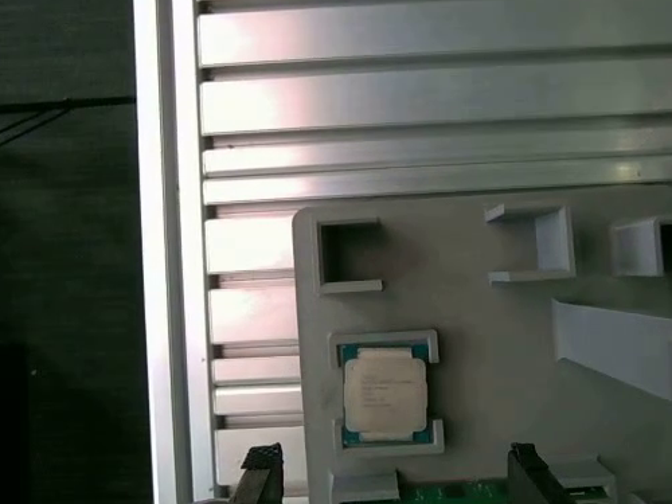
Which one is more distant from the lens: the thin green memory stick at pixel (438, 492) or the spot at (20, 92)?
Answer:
The spot at (20, 92) is the more distant one.
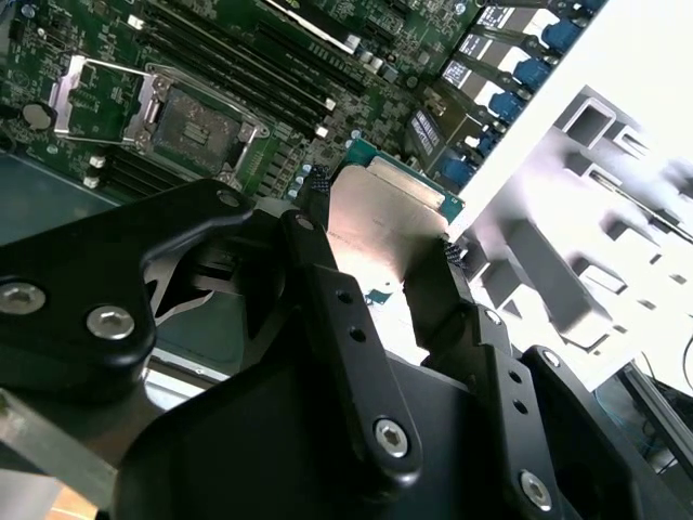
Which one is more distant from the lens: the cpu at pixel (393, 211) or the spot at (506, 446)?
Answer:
The cpu at pixel (393, 211) is the more distant one.
